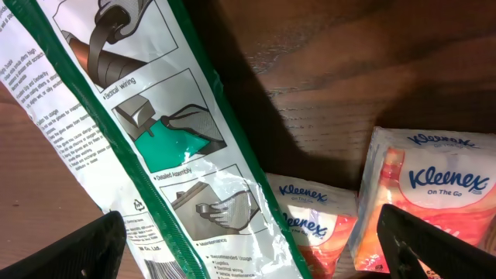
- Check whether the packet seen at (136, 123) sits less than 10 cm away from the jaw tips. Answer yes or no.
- yes
